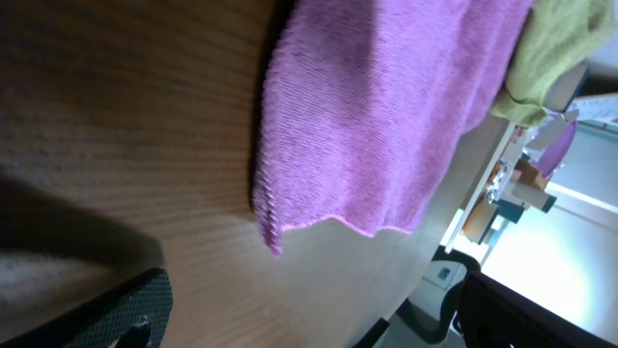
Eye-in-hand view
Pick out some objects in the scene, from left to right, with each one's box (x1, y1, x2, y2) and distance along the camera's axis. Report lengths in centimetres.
- pink cloth: [254, 0, 531, 256]; 13.8 cm
- olive green cloth: [491, 0, 614, 127]; 33.5 cm
- cardboard box: [515, 160, 549, 190]; 164.9 cm
- purple object: [533, 122, 576, 178]; 143.3 cm

